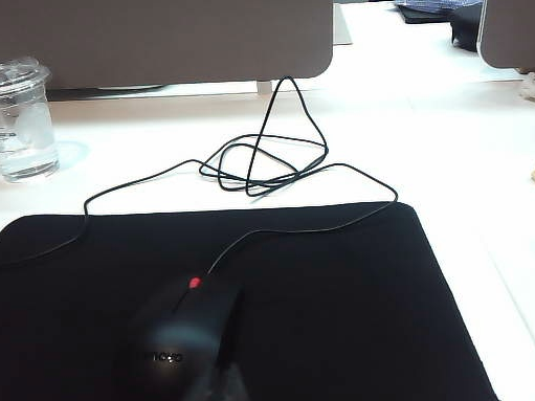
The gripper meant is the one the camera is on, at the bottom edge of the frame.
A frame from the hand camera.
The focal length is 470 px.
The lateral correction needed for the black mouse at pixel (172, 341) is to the left.
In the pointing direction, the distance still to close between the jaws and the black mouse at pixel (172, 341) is twelve centimetres.
